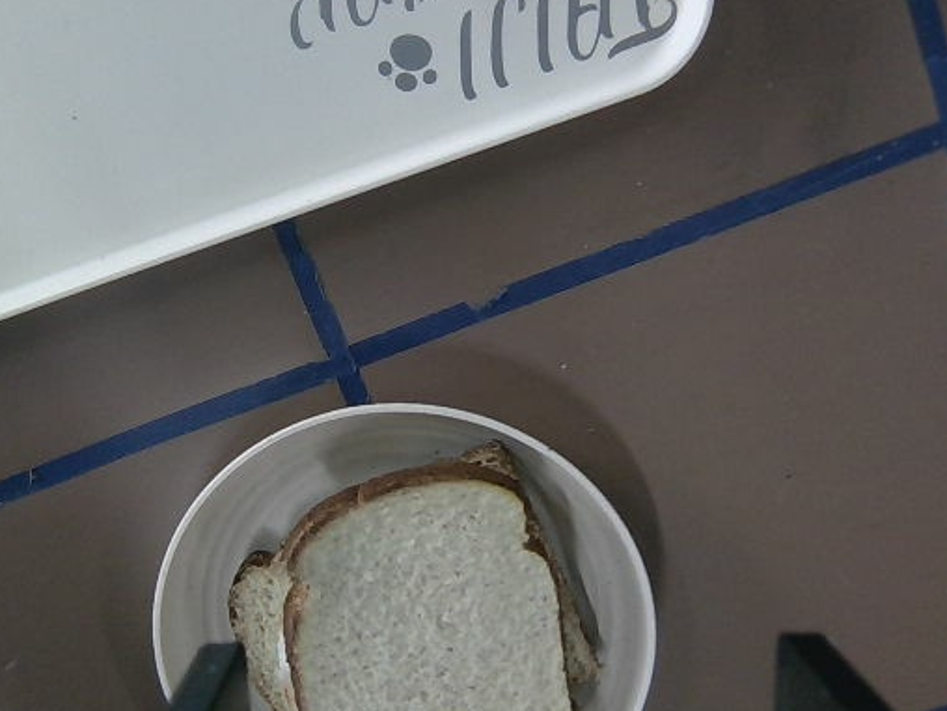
How far ahead of your fingertips is the plate located at (254, 502), counting only the way the gripper faces, in m? Digits only. Answer: 0.183
what's the side-to-side gap from the fingers to the plate located at (254, 502)
Measure in m. Answer: 0.087 to the left
